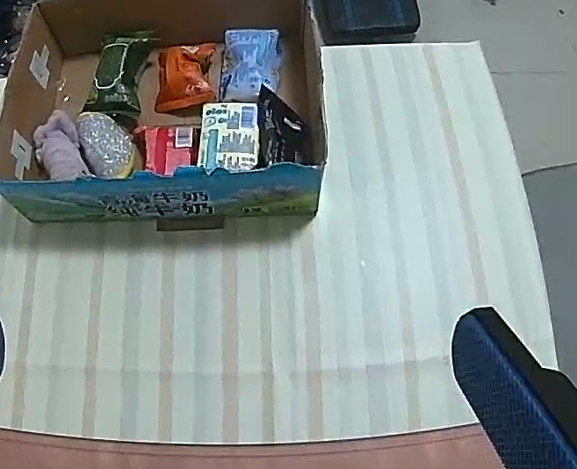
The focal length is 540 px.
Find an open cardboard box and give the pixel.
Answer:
(312, 85)

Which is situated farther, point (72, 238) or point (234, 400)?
point (72, 238)

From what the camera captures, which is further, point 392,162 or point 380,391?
point 392,162

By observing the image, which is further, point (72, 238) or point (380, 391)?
point (72, 238)

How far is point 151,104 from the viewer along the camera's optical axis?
614 mm

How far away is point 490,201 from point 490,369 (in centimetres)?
50.7

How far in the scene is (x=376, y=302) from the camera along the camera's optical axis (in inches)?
20.98

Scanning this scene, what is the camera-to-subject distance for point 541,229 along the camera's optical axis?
0.844 meters

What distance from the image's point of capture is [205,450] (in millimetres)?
479

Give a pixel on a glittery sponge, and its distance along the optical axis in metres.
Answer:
[106, 142], 0.553 metres

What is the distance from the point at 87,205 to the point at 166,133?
119mm

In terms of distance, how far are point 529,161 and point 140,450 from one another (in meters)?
1.248

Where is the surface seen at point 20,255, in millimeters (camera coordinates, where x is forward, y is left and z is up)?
(551, 293, -30)

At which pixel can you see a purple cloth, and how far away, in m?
[61,147], 0.545 m

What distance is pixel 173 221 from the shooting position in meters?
0.565

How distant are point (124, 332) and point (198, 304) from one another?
8.0 cm

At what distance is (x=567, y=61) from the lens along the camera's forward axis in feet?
4.870

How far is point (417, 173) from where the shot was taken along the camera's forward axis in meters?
0.583

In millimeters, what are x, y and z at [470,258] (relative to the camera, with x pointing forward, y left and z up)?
(547, -189, -29)

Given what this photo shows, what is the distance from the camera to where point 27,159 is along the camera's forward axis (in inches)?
21.62
